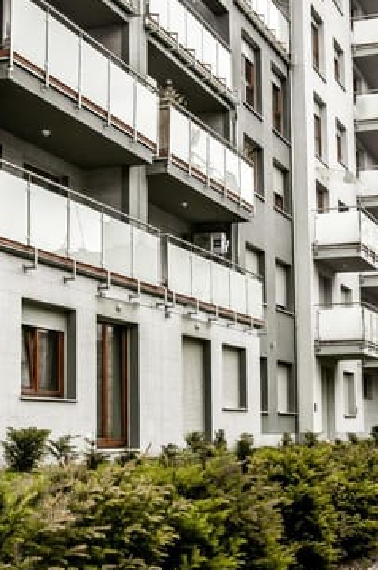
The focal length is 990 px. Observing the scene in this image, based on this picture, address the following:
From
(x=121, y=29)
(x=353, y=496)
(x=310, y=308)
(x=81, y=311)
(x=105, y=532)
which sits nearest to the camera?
(x=105, y=532)

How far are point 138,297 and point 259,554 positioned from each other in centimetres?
1088

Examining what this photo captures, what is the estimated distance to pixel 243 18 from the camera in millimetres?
25427

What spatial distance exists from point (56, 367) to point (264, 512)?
8727mm

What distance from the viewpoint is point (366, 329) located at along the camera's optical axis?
2778 cm

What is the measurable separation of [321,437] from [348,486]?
19.2 m

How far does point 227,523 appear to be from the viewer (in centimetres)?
645

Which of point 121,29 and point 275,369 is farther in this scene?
point 275,369

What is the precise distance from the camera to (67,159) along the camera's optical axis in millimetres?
18014

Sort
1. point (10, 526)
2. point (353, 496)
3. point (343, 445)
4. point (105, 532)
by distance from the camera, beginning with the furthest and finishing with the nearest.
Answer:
point (343, 445), point (353, 496), point (105, 532), point (10, 526)

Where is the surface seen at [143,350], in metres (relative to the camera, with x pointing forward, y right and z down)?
(17.45, -0.80, 1.15)

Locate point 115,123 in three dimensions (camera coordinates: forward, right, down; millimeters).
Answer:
(17026, -1252, -2749)

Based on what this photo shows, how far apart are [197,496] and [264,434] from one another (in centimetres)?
1885

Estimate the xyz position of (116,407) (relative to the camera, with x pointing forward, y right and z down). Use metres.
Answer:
(17.29, -1.26, 2.14)

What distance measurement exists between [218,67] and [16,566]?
19.7 m

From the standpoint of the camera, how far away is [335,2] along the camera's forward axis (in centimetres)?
3293

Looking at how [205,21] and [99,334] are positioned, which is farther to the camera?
[205,21]

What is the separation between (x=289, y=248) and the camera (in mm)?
27866

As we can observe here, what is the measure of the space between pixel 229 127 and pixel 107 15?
632 cm

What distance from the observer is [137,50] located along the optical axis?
19.0 meters

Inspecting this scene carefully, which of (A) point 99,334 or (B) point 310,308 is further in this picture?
(B) point 310,308

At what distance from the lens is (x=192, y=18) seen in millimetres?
21345

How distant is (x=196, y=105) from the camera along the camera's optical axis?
23.6 metres
